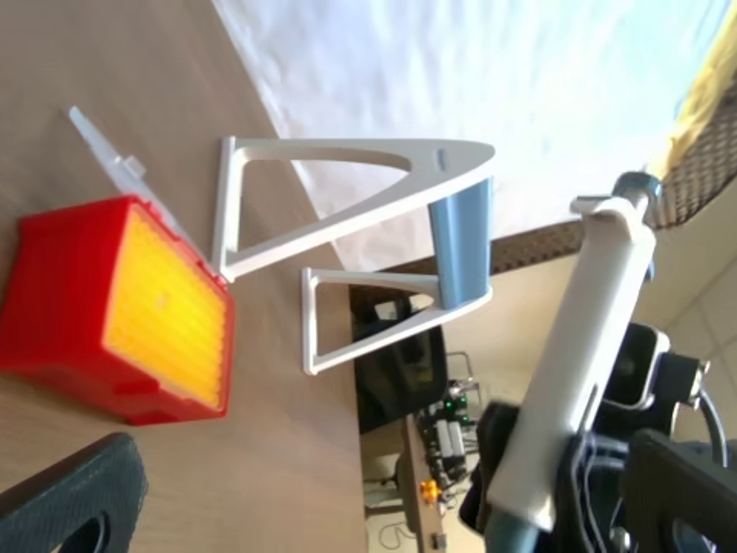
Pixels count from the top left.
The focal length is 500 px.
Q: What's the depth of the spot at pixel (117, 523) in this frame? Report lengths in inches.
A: Somewhere near 4 inches.
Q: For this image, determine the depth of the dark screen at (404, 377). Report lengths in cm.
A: I'd estimate 126 centimetres.
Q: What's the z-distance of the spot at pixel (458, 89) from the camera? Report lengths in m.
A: 0.75 metres.
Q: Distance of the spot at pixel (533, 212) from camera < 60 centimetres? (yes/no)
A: No.
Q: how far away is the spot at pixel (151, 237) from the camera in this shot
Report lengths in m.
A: Approximately 0.26 metres.
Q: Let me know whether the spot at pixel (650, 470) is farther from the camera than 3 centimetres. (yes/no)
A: Yes.
